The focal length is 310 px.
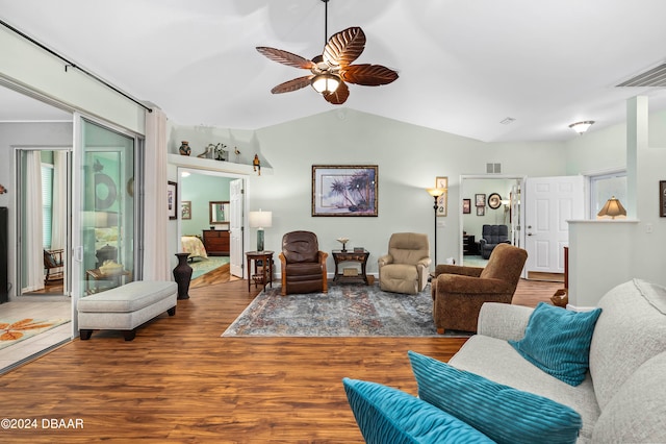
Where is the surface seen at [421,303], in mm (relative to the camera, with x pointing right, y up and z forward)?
(1222, -1122, 4293)

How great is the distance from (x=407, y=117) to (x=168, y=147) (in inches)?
161

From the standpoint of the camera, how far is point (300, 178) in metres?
5.96

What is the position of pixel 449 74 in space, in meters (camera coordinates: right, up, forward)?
(1.44, 1.83, 3.89)

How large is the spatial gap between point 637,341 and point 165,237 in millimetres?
4680

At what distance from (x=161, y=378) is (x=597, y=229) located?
4.89 m

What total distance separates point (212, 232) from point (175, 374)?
7.32m

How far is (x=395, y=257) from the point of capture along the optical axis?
5.37m

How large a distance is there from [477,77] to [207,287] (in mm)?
5045

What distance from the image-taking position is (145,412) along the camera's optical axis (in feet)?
6.29

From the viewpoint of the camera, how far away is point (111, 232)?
12.1 ft

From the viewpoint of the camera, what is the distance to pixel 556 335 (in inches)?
58.5

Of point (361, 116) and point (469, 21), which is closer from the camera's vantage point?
point (469, 21)

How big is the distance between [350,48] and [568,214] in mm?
5355

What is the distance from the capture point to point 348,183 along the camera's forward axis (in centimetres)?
593

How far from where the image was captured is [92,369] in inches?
96.7

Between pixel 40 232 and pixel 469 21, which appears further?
pixel 40 232

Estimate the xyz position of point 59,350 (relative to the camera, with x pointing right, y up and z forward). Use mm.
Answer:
(-2442, -1149, 2795)

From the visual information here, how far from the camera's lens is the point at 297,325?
340cm

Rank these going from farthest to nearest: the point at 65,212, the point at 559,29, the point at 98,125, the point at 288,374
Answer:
1. the point at 65,212
2. the point at 98,125
3. the point at 559,29
4. the point at 288,374

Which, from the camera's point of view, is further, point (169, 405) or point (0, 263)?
point (0, 263)

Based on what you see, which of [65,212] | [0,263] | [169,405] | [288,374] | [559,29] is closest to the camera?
[169,405]

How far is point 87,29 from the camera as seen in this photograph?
2.64 meters
